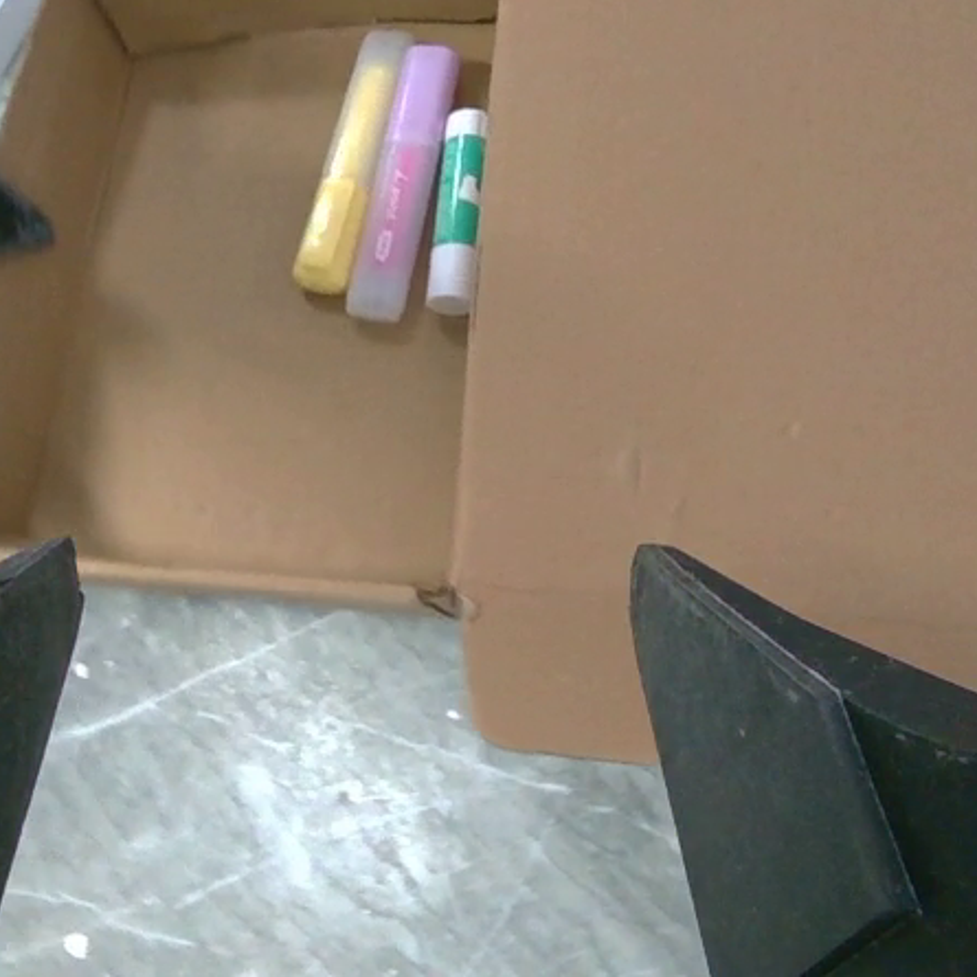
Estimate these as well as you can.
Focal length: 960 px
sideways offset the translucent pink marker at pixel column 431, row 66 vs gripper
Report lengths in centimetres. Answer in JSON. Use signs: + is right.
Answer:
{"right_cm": 2.0}
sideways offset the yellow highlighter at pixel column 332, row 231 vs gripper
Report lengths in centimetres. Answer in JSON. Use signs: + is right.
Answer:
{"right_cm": -1.9}
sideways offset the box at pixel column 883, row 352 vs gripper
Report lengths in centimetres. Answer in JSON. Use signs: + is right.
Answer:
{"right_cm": 15.3}
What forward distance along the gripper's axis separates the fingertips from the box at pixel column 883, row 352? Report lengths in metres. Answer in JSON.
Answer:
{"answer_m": 0.124}
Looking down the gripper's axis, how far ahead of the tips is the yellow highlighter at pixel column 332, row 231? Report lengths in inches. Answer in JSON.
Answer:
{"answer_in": 9.0}
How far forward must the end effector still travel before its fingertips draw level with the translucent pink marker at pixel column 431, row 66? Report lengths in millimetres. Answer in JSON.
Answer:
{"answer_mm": 288}
